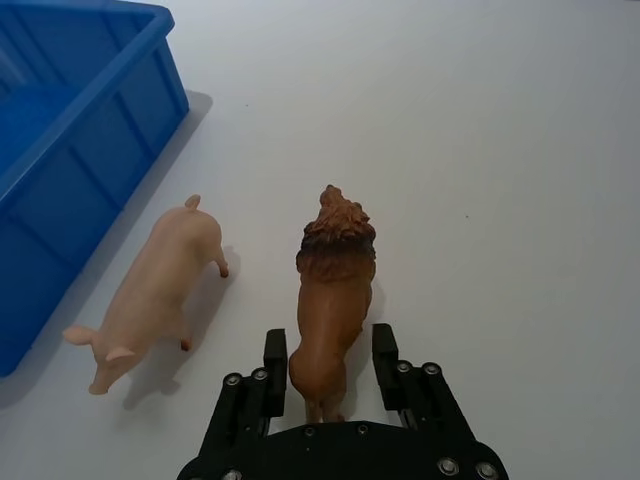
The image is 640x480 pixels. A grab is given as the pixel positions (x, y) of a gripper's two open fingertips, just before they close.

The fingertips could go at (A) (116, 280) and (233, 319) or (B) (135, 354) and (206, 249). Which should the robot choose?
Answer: A

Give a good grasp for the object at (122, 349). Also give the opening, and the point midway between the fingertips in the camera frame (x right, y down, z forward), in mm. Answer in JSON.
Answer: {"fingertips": [[116, 279], [237, 312]], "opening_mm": 69, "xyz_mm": [-72, 27, 198]}

